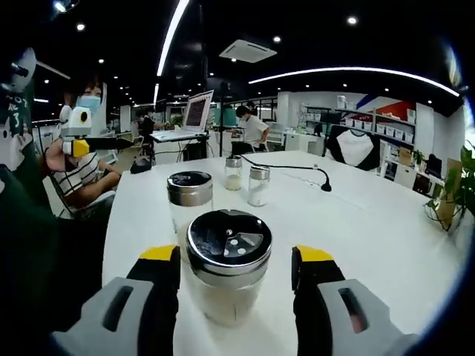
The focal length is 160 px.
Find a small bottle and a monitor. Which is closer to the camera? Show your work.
Small bottle: pixel (233, 170), depth: about 41.2 cm
Monitor: pixel (197, 109), depth: about 85.5 cm
Compare the depths: 41.2 < 85.5
Closer: small bottle
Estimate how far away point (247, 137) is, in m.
2.54
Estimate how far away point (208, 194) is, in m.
0.17
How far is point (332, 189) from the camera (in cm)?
45.7
